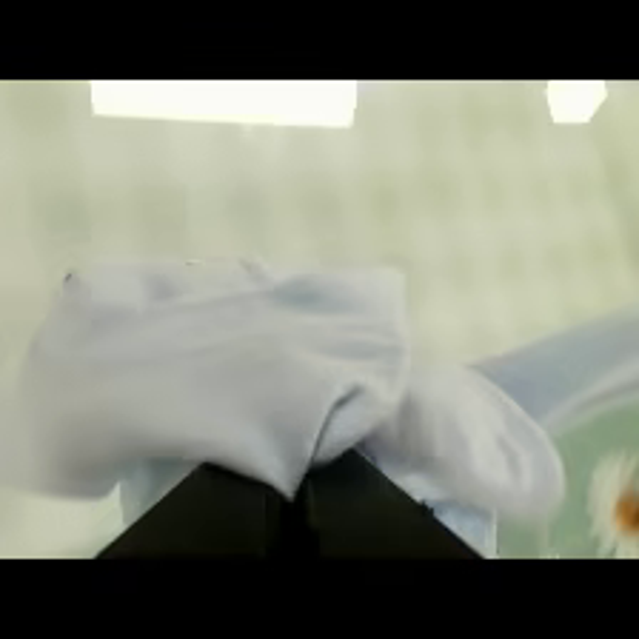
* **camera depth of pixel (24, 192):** 0.46 m
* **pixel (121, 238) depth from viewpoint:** 0.49 m
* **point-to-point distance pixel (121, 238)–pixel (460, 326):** 0.31 m
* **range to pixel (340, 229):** 0.58 m
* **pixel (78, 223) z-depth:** 0.47 m
